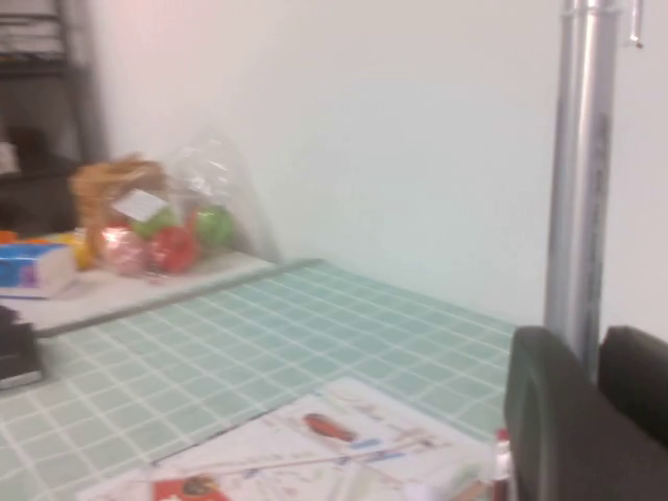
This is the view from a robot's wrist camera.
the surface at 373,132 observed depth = 0.93 metres
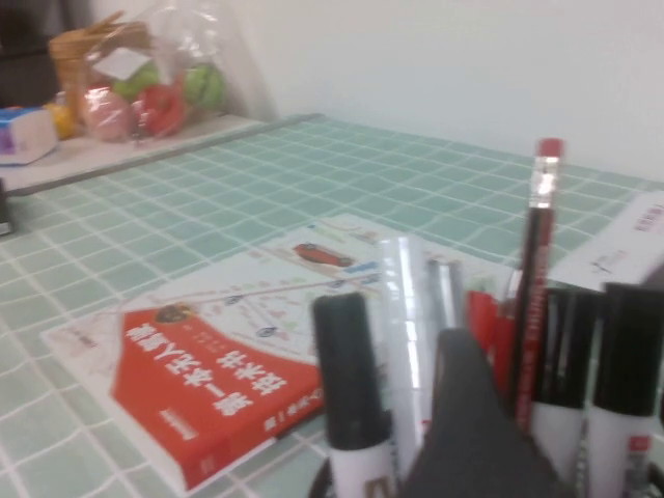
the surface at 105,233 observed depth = 0.64 metres
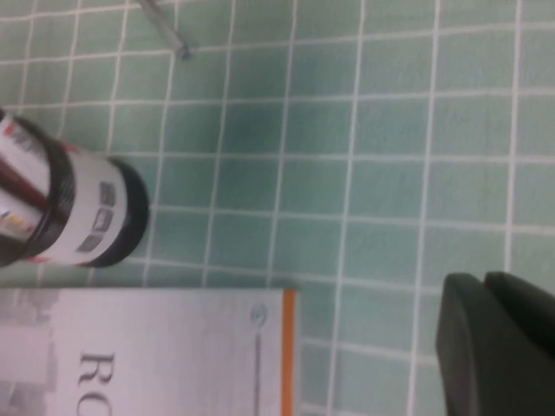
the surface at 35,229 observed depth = 0.30 metres
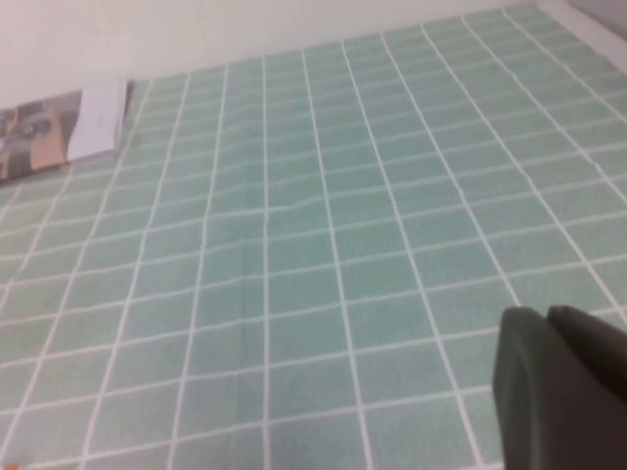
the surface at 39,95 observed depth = 0.75 metres
